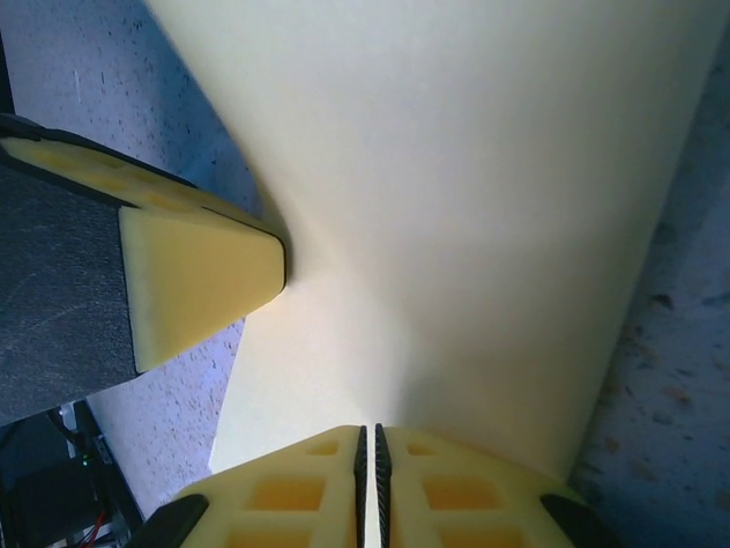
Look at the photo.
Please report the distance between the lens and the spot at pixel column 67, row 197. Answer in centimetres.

8.1 cm.

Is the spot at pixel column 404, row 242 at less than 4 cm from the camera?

No.

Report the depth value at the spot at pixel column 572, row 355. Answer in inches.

2.5 in.

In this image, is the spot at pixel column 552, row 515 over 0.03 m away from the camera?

Yes.

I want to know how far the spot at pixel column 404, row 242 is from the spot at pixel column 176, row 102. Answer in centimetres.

11.7 cm.

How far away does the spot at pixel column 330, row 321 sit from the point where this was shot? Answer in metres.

0.107 m.

